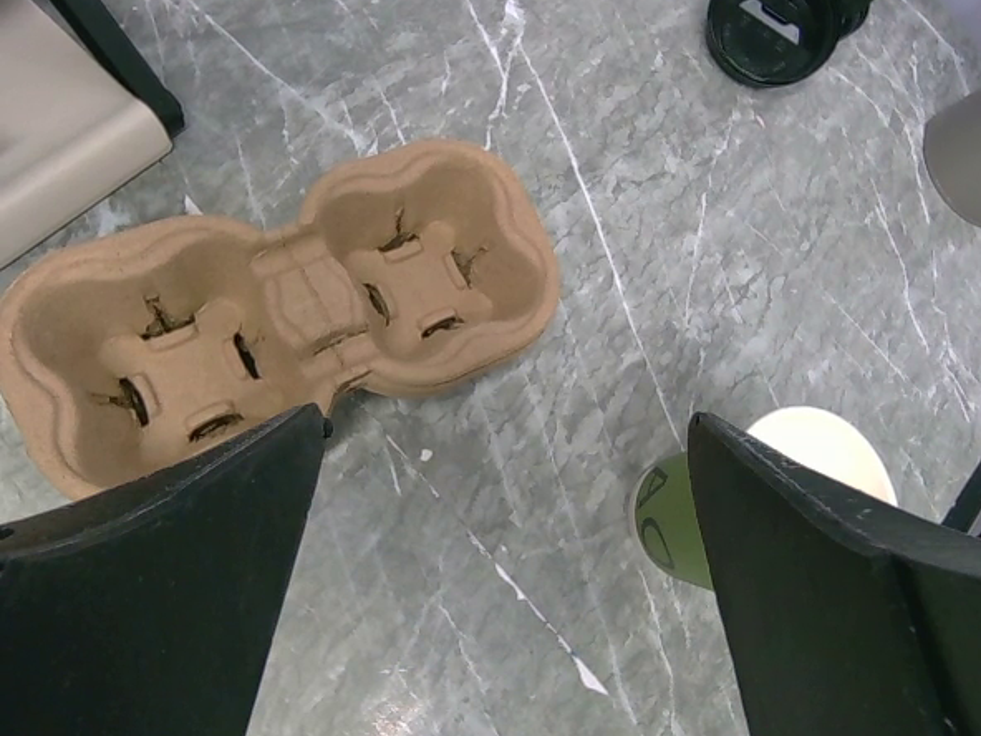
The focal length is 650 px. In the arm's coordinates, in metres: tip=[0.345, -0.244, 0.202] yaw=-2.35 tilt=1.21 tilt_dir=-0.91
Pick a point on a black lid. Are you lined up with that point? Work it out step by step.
Black lid: at (774, 20)
Spot straight below the gripper: (400, 491)
Error right in the picture ≈ 0.235 m
Error up in the picture ≈ 0.330 m
Picture right, in the arm's axes = (cos(yaw), sin(yaw)) = (cos(-2.35), sin(-2.35)) = (-0.703, -0.711)
Picture up, in the arm's axes = (-sin(yaw), cos(yaw)) = (0.711, -0.703)
Move = error right · picture right + error up · picture up = 0.235 · (-0.703, -0.711) + 0.330 · (0.711, -0.703) = (0.069, -0.399) m
Goal = tip + move = (0.345, -0.244) + (0.069, -0.399) = (0.414, -0.643) m
Length of the move = √(0.069² + (-0.399)²) = 0.405 m
Lined up (within 0.02 m)? 0.405 ≥ 0.02, so no
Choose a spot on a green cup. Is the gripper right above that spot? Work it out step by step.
Green cup: at (665, 524)
Spot straight below the gripper: (400, 491)
Error right in the picture ≈ 0.117 m
Error up in the picture ≈ -0.016 m
Picture right, in the arm's axes = (cos(yaw), sin(yaw)) = (cos(-2.35), sin(-2.35)) = (-0.703, -0.711)
Picture up, in the arm's axes = (-sin(yaw), cos(yaw)) = (0.711, -0.703)
Move = error right · picture right + error up · picture up = 0.117 · (-0.703, -0.711) + (-0.016) · (0.711, -0.703) = (-0.094, -0.072) m
Goal = tip + move = (0.345, -0.244) + (-0.094, -0.072) = (0.251, -0.316) m
Length of the move = √((-0.094)² + (-0.072)²) = 0.118 m
Lined up (within 0.02 m)? 0.118 ≥ 0.02, so no
